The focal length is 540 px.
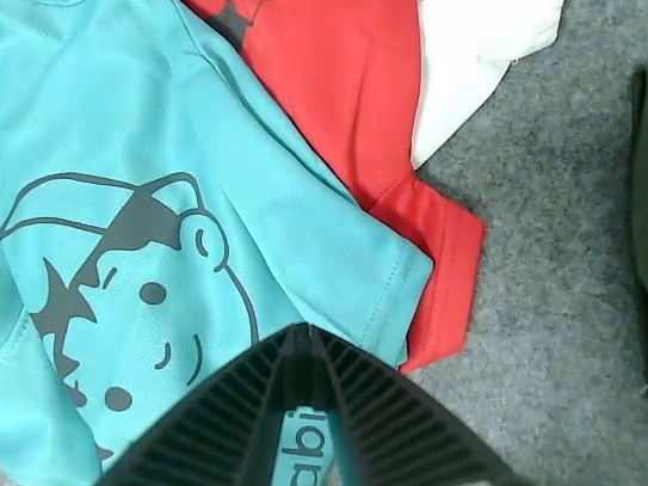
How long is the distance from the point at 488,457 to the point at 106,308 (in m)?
0.17

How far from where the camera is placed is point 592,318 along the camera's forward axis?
24.0 centimetres

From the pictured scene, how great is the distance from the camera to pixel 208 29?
215 mm

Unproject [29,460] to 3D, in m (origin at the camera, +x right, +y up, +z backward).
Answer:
(-0.130, -0.096, -0.241)

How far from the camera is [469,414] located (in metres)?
0.25

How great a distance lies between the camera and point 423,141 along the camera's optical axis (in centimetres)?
23.0

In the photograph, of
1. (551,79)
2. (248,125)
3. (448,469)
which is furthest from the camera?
(551,79)

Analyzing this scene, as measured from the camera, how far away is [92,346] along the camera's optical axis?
8.47 inches

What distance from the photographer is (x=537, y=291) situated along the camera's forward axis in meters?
0.24

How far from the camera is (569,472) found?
242 mm

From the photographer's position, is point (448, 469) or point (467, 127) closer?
point (448, 469)

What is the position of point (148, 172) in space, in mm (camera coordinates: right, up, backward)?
(-70, 28, -220)

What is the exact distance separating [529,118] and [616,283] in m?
0.08

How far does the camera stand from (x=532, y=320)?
0.24 metres

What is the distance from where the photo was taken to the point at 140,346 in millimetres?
212

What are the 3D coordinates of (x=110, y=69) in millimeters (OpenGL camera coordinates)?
(-85, 69, -220)

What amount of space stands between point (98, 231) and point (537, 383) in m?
0.20

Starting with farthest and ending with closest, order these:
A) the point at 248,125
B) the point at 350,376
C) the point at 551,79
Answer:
the point at 551,79 > the point at 248,125 > the point at 350,376

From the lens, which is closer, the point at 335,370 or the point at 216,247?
the point at 335,370

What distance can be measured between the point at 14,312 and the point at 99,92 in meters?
0.10

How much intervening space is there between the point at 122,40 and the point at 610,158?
0.21 metres

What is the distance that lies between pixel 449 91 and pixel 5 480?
28.7 cm

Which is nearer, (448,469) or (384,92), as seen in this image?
(448,469)
